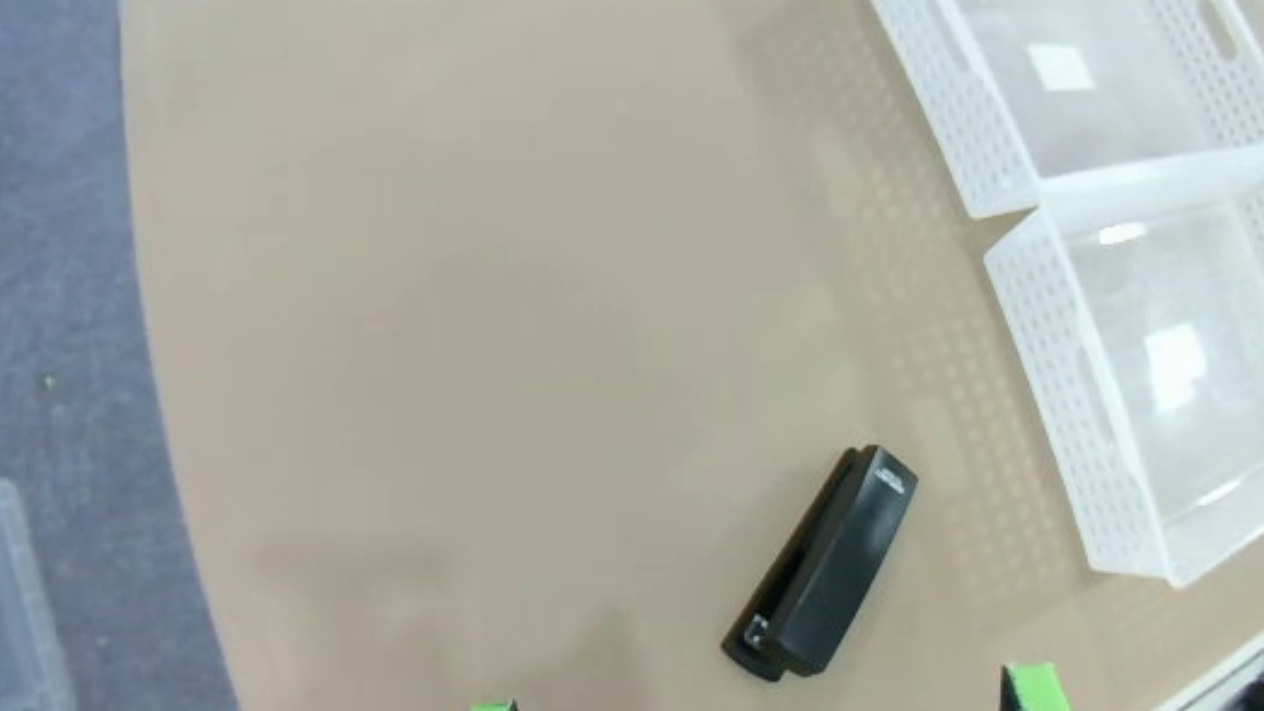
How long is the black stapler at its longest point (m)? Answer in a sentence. That's around 0.119 m.
